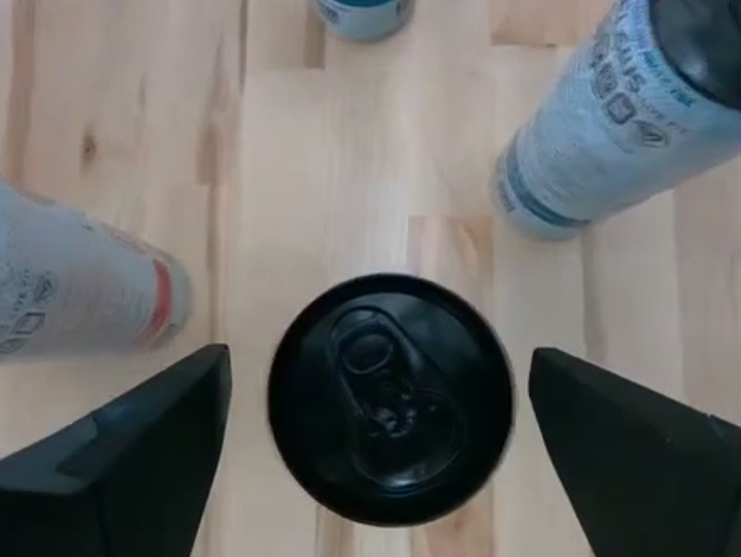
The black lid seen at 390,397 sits 8 millimeters from the gripper's fingertips.
